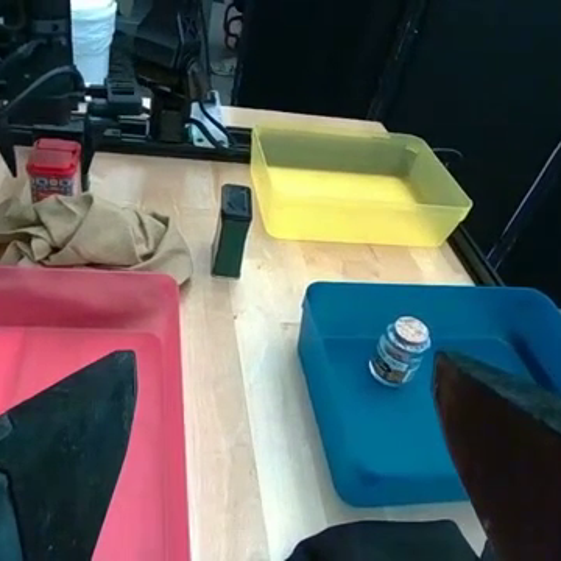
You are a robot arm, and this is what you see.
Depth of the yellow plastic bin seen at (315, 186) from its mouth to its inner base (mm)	64 mm
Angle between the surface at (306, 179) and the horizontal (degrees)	4 deg
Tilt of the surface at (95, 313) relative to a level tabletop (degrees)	82 deg
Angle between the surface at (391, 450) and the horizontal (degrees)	1 deg
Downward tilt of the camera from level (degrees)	40 deg
